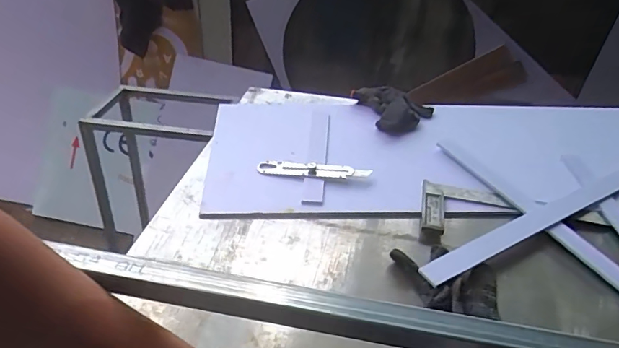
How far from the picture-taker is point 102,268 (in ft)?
1.045

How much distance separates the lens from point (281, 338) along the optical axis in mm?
456

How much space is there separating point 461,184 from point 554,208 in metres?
0.117

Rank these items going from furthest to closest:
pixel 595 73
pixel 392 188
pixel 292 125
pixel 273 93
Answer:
pixel 595 73 > pixel 273 93 > pixel 292 125 > pixel 392 188

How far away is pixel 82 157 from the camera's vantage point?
1.562 m

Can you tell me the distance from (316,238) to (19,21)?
1434 mm

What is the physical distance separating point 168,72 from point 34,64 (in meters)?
0.434

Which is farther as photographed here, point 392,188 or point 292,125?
point 292,125

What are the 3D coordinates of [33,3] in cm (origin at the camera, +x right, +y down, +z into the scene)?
(-86.4, -53.4, 148.2)

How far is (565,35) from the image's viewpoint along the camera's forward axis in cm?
144.8

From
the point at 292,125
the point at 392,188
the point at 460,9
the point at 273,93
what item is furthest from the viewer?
the point at 460,9

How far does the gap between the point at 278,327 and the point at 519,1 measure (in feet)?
4.140

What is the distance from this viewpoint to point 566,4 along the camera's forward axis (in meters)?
1.355

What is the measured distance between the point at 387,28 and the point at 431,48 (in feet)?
0.515

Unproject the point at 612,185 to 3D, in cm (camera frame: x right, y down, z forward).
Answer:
(40.5, 1.6, 63.3)

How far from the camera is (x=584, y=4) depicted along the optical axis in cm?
134.7

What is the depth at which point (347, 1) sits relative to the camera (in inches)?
58.75

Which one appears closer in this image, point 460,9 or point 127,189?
point 460,9

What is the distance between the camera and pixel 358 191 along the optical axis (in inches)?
24.96

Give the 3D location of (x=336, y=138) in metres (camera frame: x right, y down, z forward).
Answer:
(0.042, -0.055, 0.729)

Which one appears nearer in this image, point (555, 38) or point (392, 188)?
point (392, 188)

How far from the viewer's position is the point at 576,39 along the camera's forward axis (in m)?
1.455

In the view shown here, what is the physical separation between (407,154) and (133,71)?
3.753 ft
